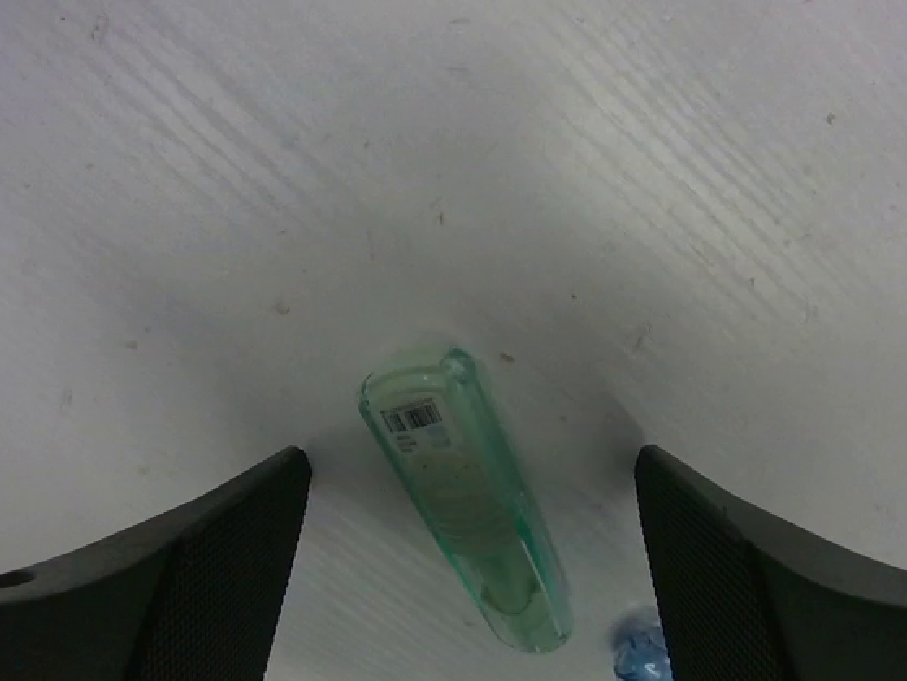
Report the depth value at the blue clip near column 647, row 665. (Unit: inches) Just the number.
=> 6.4
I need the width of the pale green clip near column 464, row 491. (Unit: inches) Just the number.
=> 1.0
